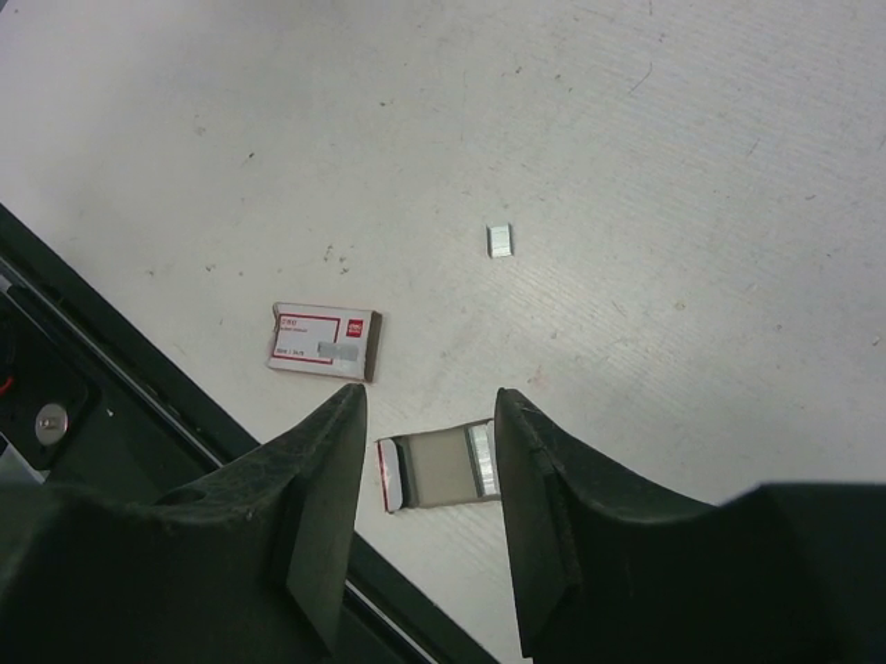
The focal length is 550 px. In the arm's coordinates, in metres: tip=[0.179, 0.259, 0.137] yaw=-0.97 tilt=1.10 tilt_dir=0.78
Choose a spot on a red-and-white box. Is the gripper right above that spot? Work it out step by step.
Red-and-white box: at (319, 339)
Going straight down, the gripper lands at: (524, 417)
Error right in the picture: about -0.113 m
Error up in the picture: about 0.045 m
Picture right, in the arm's axes = (cos(yaw), sin(yaw)) = (cos(-0.97), sin(-0.97)) = (0.565, -0.825)
Picture up, in the arm's axes = (-sin(yaw), cos(yaw)) = (0.825, 0.565)
Move = error right * picture right + error up * picture up = -0.113 * (0.565, -0.825) + 0.045 * (0.825, 0.565) = (-0.027, 0.119) m
New position = tip + move = (0.179, 0.259) + (-0.027, 0.119) = (0.152, 0.378) m
Distance to move = sqrt((-0.027)^2 + 0.119^2) = 0.122 m
Lined up (within 0.02 m)? 0.122 >= 0.02, so no
